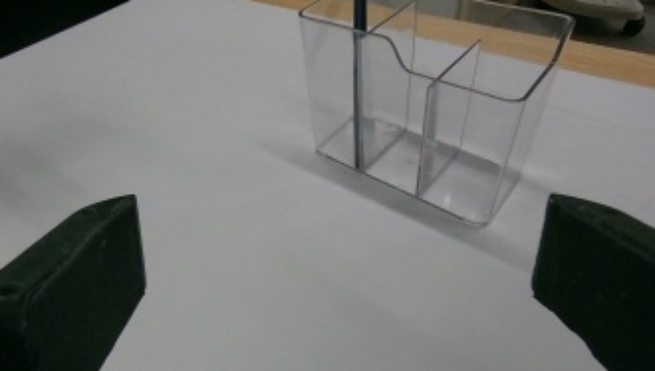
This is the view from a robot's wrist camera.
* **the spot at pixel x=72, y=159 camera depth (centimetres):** 32
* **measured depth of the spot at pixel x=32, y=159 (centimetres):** 32
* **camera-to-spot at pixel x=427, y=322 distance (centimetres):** 21
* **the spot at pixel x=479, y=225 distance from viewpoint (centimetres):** 25
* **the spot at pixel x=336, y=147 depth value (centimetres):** 29
